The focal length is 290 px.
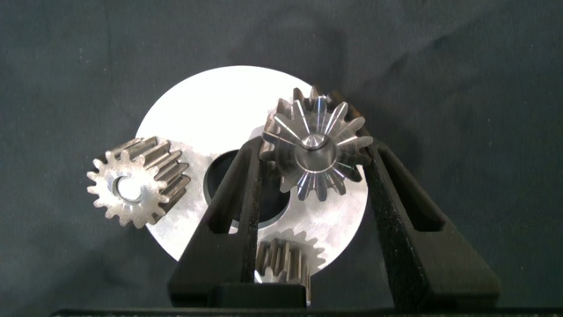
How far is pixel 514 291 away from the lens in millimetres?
181

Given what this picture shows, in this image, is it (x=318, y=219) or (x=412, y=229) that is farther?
(x=318, y=219)

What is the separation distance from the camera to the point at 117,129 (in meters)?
0.164

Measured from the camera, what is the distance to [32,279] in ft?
0.665

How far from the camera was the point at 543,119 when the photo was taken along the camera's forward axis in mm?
148

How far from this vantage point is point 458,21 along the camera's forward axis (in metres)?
0.137

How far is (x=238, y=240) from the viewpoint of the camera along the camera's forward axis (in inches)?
2.94

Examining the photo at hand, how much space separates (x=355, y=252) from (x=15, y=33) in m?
0.228

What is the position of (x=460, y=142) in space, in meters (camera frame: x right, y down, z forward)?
(0.095, -0.009, 0.154)

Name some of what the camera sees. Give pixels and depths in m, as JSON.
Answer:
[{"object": "larger gear", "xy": [132, 185], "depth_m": 0.138}, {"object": "star-toothed gear", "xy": [312, 150], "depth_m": 0.107}]

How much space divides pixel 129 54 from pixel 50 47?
44 mm

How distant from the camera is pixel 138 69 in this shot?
0.504 ft

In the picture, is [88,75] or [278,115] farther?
[88,75]

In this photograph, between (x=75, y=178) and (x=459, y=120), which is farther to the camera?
(x=75, y=178)

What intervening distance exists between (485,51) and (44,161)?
0.255m

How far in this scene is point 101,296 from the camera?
0.204 meters

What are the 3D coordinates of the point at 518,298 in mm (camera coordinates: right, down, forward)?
(150, 90, 183)

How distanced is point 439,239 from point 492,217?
0.123 metres
